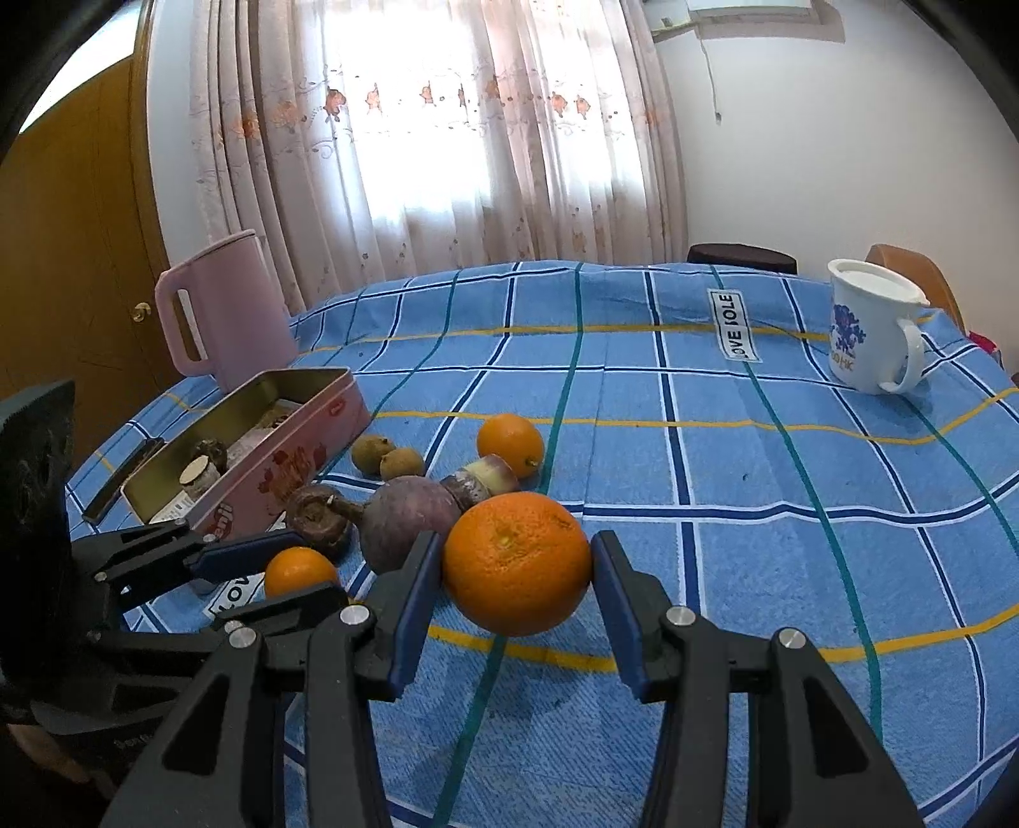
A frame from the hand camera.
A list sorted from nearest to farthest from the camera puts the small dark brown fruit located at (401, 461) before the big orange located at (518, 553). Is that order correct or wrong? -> Wrong
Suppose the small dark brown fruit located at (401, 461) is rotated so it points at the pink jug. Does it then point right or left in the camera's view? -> Left
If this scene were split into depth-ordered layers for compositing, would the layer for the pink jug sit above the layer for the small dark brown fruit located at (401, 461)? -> No
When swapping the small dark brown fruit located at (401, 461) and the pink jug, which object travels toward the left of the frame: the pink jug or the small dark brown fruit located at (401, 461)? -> The small dark brown fruit
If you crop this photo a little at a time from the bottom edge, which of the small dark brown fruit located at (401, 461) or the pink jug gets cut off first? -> The small dark brown fruit
